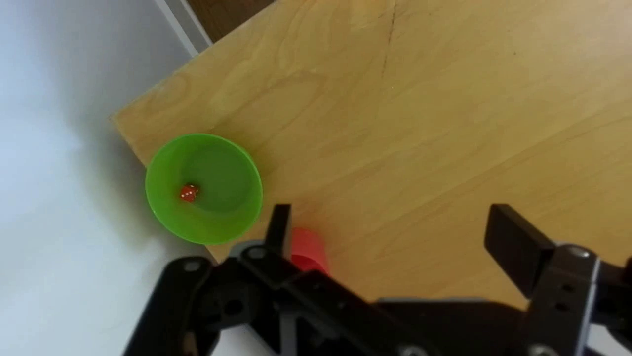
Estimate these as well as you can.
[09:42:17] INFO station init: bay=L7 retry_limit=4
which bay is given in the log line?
bay L7
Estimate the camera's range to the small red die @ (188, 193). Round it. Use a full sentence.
From where the picture was taken, the small red die @ (188, 193) is about 41 cm away.
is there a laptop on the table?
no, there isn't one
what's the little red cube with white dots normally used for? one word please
gaming
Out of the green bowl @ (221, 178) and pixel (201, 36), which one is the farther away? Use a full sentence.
Comparing the green bowl @ (221, 178) with pixel (201, 36), the object at greater depth is pixel (201, 36).
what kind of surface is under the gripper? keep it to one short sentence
it's a light wooden tabletop with visible grain.
